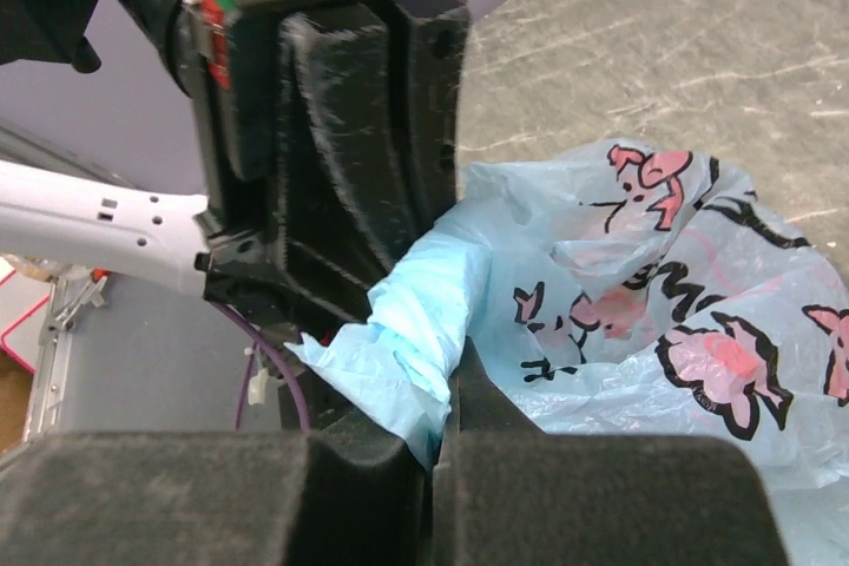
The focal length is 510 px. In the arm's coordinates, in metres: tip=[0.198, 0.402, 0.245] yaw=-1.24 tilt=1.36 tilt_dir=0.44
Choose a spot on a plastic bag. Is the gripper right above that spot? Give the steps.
Plastic bag: pixel (657, 313)
Where the gripper would land: (627, 449)
Offset right in the picture ≈ 0.048 m
Offset up in the picture ≈ 0.032 m
Picture right, in the arm's axes = (cos(yaw), sin(yaw)) = (cos(-1.24), sin(-1.24)) = (0.325, -0.946)
Picture up, in the arm's axes = (-sin(yaw), cos(yaw)) = (0.946, 0.325)
Move = offset right × picture right + offset up × picture up = 0.048 × (0.325, -0.946) + 0.032 × (0.946, 0.325) = (0.046, -0.035) m
Goal = tip + move = (0.198, 0.402) + (0.046, -0.035) = (0.244, 0.367) m
Distance to move = √(0.046² + (-0.035)²) = 0.058 m
Lined up (within 0.02 m)? 0.058 ≥ 0.02, so no
